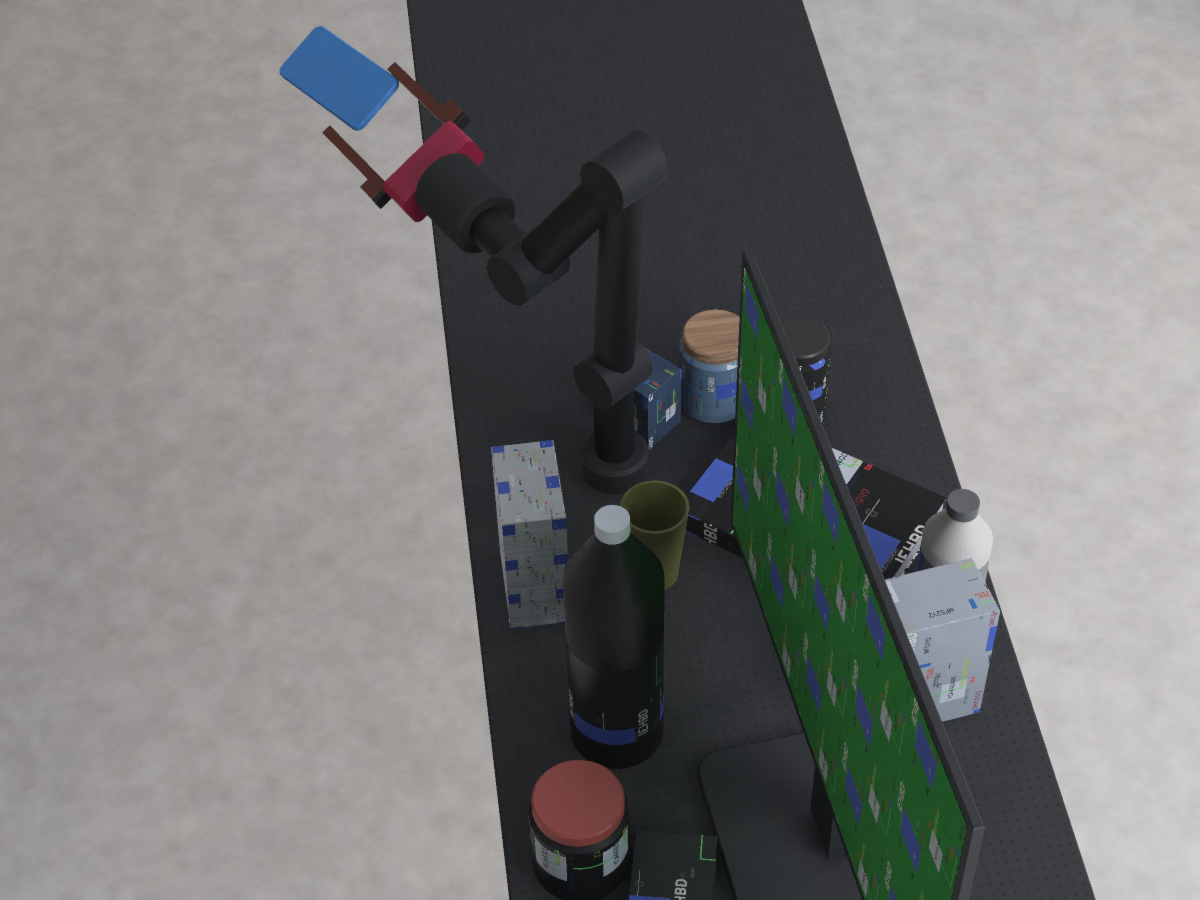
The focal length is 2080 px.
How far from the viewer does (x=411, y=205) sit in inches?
80.40

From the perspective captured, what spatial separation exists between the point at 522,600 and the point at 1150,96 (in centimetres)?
243.1

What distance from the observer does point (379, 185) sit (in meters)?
2.069

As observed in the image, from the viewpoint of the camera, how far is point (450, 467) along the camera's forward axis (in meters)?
3.407

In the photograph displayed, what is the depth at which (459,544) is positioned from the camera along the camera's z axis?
3.299 metres

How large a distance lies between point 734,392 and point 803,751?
43.0 centimetres

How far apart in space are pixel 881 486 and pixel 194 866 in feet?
4.215

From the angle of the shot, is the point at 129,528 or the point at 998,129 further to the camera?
the point at 998,129

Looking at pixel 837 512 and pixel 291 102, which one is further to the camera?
pixel 291 102

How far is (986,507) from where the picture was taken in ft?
10.922

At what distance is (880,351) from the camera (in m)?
2.300

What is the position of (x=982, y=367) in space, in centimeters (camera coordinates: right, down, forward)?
(64.9, -14.0, 353.6)

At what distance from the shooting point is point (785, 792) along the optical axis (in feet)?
6.271

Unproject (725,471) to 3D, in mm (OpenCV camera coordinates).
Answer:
(129, 22, 2149)

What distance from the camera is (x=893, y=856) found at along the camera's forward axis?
1576mm

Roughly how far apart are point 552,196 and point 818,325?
1.535ft

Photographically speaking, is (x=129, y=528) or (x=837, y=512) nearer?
(x=837, y=512)
